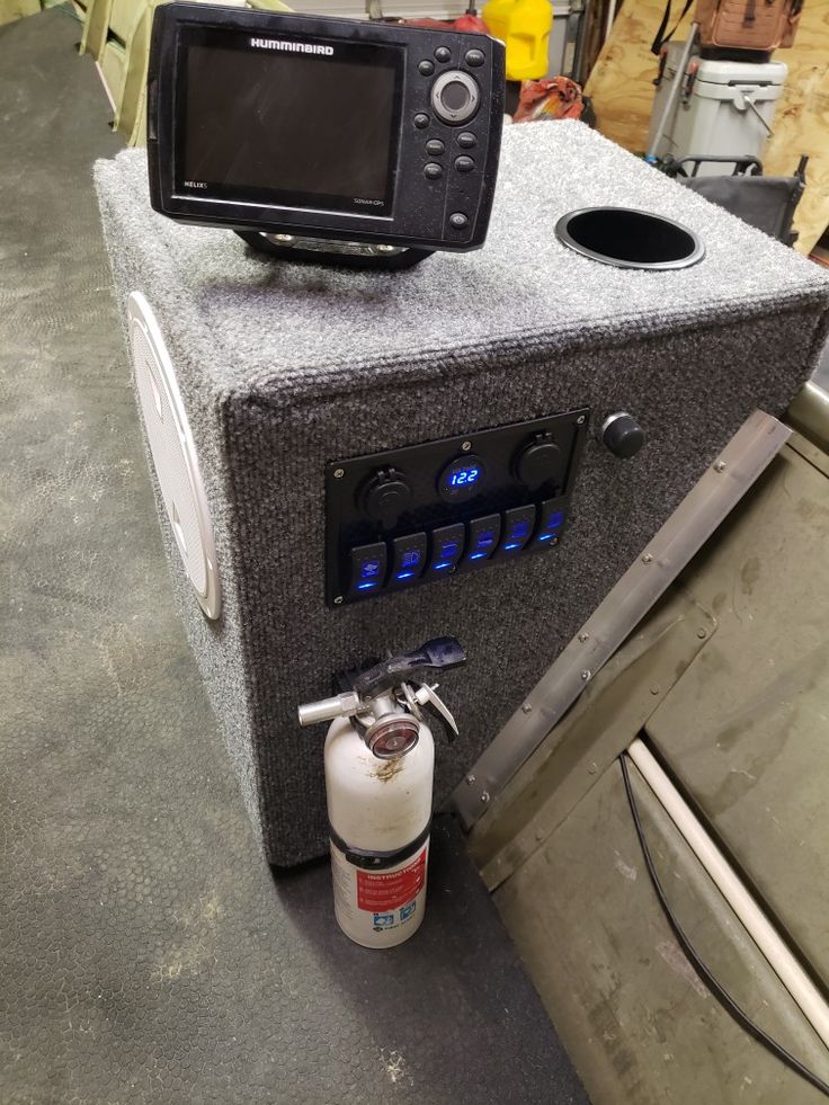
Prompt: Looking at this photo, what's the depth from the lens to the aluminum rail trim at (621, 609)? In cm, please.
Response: 90.2 centimetres.

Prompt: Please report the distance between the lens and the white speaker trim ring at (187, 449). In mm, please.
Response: 750 millimetres.

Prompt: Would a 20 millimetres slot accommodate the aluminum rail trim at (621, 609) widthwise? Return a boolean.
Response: False

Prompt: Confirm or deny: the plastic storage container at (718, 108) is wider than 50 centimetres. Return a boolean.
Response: False

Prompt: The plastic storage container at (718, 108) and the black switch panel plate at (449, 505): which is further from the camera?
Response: The plastic storage container.

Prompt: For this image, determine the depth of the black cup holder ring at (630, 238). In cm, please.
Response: 85.6 centimetres.

